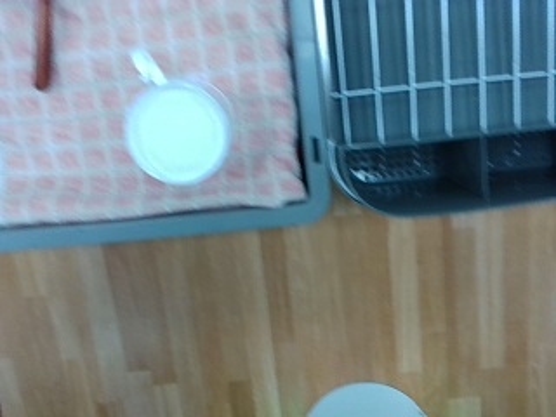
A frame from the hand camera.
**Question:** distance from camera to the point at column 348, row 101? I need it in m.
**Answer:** approx. 0.481m

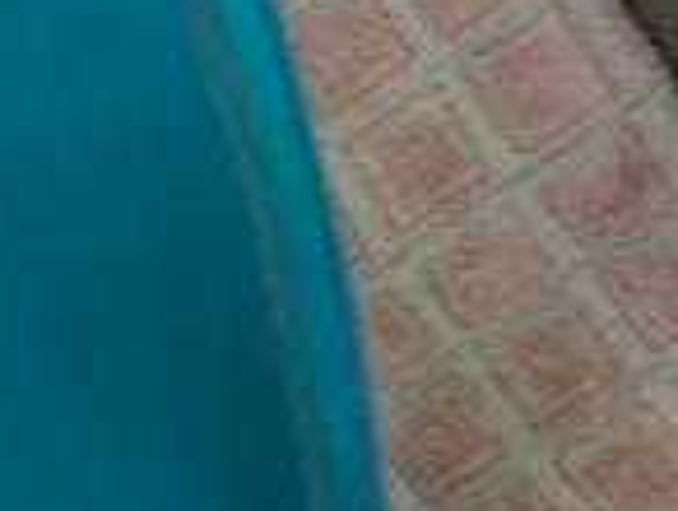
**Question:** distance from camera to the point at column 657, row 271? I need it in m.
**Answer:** approx. 0.225m

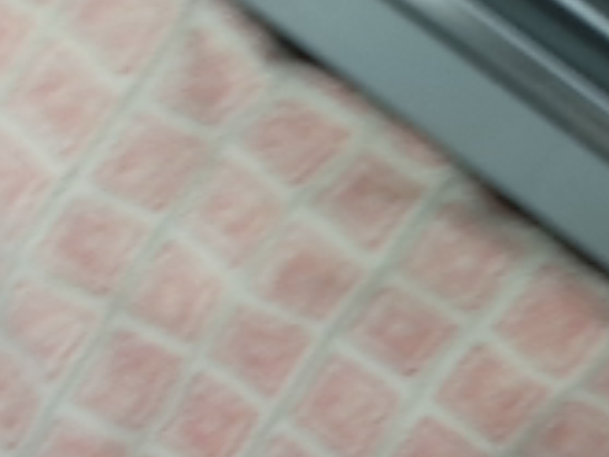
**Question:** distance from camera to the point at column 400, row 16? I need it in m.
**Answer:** approx. 0.197m

